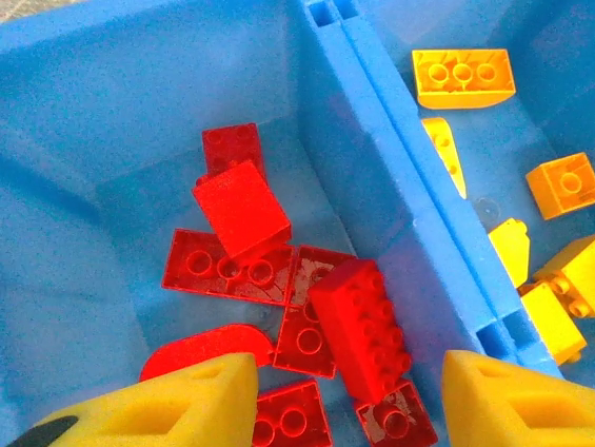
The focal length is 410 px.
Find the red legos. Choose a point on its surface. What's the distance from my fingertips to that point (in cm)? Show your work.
Where the fingertips would meet: pixel (347, 375), depth ≈ 9.3 cm
Red legos: pixel (243, 214), depth ≈ 19.1 cm
Forward = object depth - fingertip depth = 19.1 - 9.3 = 9.8 cm
Right of the fingertips ≈ -4.7 cm
Down from the fingertips ≈ -3.7 cm
Total distance = √(forward² + right² + down²) = √(9.8² + (-4.7)² + (-3.7)²) = 11.5 cm
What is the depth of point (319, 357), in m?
0.21
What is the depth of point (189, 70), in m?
0.18
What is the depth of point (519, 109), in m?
0.28
